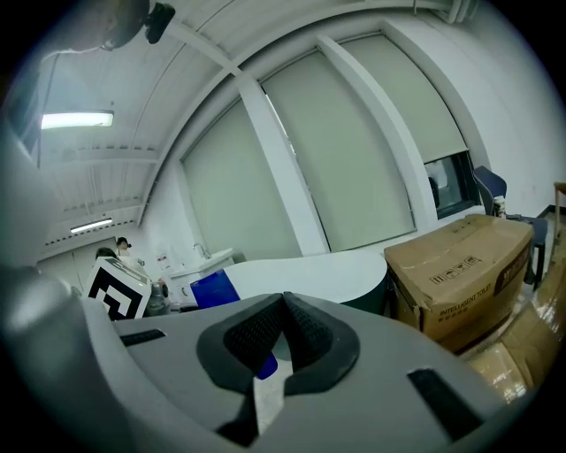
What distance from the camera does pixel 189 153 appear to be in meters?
1.715

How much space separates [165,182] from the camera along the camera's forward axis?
1940 mm

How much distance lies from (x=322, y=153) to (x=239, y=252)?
140.7 cm

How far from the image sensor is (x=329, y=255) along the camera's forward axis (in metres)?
0.955

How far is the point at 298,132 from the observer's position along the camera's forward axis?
1064 mm

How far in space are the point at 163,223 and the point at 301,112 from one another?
10.322 ft

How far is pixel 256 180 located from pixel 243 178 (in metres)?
0.180

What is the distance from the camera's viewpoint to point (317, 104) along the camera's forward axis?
939mm

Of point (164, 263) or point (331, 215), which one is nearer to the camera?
point (331, 215)

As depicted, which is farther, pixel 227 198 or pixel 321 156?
pixel 227 198

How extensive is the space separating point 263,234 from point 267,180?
554 mm

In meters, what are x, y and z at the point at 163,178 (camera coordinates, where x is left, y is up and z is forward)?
(2.317, 0.917, 1.978)

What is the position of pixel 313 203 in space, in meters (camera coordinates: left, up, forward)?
(-0.260, 0.198, 1.134)

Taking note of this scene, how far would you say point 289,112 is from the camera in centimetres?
104.6

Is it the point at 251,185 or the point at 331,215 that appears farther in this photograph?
the point at 251,185

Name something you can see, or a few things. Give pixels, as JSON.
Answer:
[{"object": "bottle", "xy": [213, 287]}]

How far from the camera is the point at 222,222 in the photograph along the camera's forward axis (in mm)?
1624

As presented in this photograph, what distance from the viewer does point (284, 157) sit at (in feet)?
3.381
